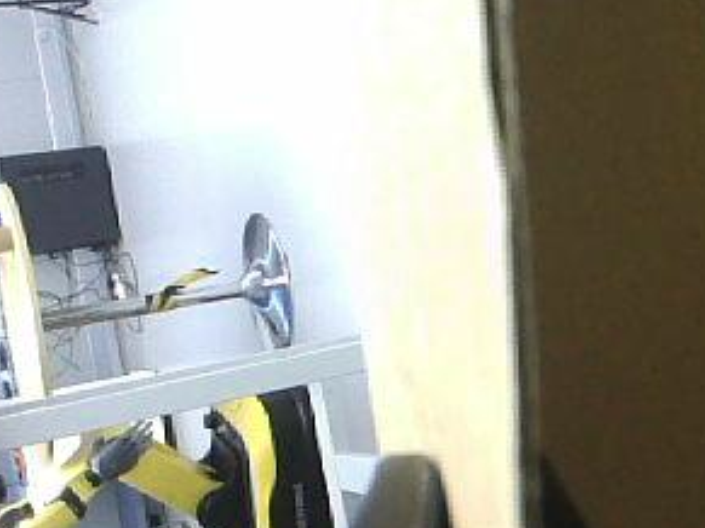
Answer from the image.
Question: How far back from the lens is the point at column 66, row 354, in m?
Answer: 4.427 m

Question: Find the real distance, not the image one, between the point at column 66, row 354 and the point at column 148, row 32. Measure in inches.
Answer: 51.1 in

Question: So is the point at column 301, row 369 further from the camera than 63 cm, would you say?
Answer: Yes

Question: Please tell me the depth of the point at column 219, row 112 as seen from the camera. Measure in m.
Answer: 3.382 m

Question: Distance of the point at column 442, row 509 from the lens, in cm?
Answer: 10.3 cm

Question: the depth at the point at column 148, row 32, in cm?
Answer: 376.2 cm

